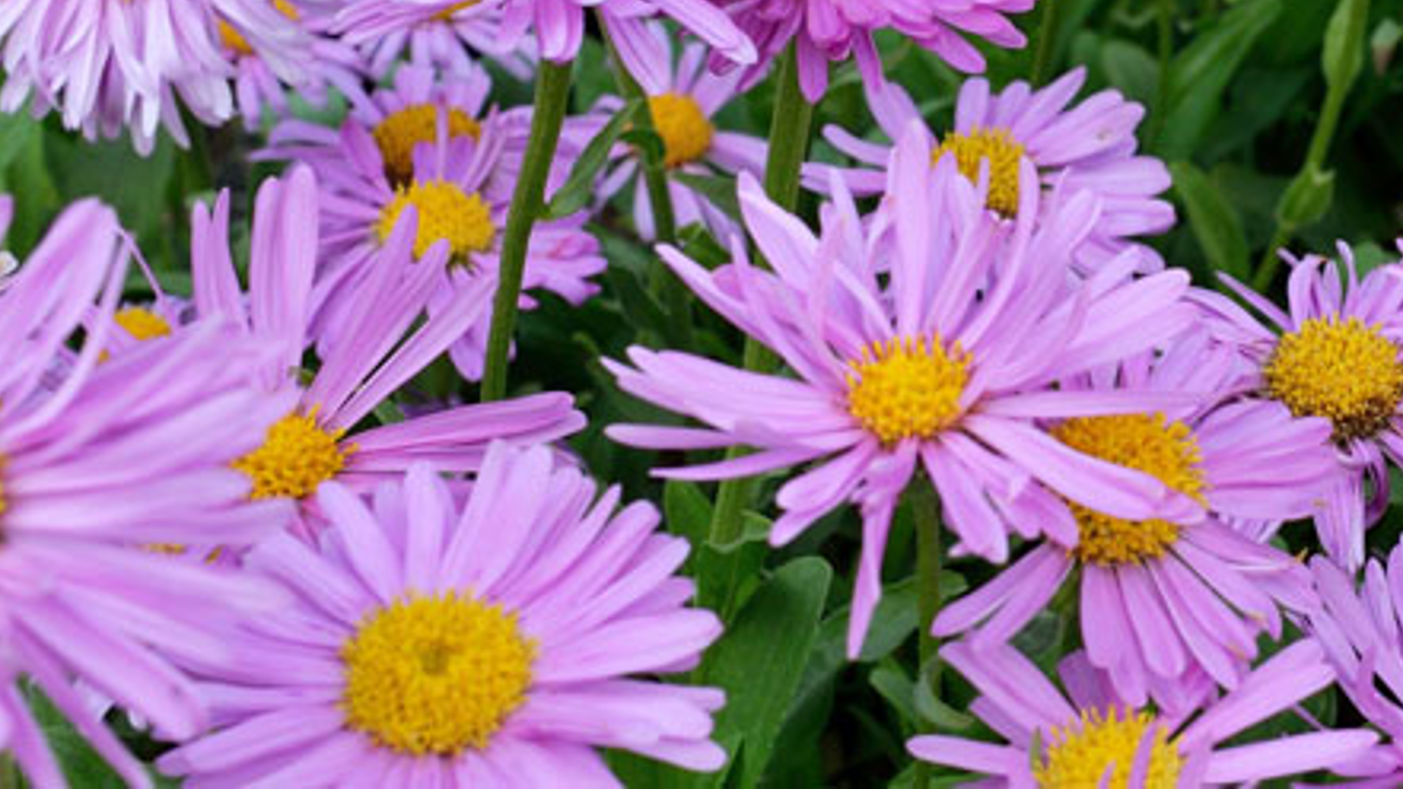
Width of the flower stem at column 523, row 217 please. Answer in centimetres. 0.2
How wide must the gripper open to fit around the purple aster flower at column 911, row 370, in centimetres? 3.9
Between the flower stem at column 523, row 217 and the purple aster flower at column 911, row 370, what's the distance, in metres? 0.052
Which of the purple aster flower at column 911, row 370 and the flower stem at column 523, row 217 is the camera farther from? flower stem
